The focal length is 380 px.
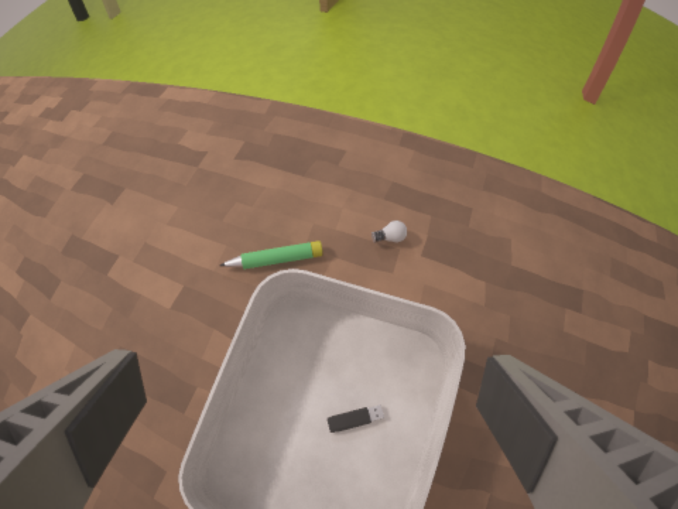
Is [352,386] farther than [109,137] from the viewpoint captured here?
No

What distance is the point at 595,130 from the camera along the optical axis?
1451 millimetres

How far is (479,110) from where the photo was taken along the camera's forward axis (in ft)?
4.824

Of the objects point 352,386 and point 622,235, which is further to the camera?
point 622,235

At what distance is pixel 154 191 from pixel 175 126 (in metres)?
0.120

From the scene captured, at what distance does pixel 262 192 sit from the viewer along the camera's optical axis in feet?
1.403

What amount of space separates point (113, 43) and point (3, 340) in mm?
2416

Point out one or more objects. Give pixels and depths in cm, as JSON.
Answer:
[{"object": "plug", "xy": [355, 419], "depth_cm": 30.0}, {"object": "marker", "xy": [276, 255], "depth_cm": 37.1}, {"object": "bin", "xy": [312, 378], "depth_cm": 32.6}, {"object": "bulb", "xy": [390, 232], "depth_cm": 37.9}]

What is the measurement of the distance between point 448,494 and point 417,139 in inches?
15.95

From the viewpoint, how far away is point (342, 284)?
306 millimetres

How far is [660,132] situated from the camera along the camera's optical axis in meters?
1.496

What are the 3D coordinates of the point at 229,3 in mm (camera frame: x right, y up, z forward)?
(-700, 1656, 2043)

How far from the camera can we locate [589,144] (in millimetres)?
1401

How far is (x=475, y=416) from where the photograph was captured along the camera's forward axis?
309 millimetres

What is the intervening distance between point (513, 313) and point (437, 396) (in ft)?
0.392

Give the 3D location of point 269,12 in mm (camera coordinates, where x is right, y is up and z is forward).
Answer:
(-405, 1465, 1938)

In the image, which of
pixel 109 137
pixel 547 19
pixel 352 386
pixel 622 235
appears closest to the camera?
pixel 352 386

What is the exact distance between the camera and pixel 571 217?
0.412 metres
